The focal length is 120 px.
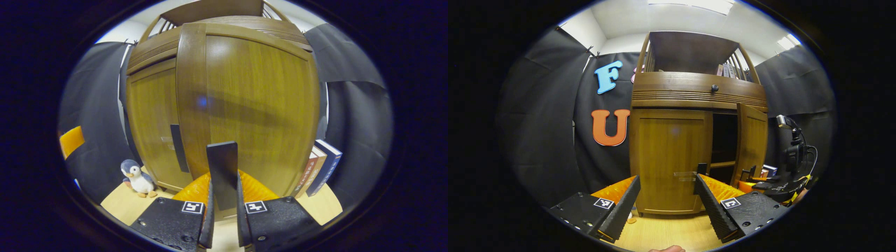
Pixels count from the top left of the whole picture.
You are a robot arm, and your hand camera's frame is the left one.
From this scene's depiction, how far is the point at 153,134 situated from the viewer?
0.28 metres

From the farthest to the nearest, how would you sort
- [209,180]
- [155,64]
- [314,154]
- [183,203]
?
[314,154] > [155,64] > [209,180] > [183,203]

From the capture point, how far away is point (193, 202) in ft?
0.21

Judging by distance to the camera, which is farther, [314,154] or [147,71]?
[314,154]

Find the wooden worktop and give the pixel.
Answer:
(115, 206)

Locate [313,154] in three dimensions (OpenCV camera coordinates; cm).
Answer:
(29.4, 9.6, 27.3)

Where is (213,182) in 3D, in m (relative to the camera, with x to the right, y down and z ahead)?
(-0.012, 0.066, 0.110)

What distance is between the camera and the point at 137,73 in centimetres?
22.5

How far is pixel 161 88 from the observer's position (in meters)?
0.23

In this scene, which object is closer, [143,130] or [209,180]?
[209,180]

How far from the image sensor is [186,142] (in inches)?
5.32

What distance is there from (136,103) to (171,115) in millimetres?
148

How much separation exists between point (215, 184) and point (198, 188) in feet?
0.07

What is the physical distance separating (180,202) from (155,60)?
0.35 meters

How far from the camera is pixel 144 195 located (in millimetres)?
360

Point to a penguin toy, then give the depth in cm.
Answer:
(138, 179), 35.6 cm

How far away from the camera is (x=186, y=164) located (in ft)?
0.84

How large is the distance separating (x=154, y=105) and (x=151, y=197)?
1.697 feet

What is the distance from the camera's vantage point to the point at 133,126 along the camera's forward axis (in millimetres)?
276
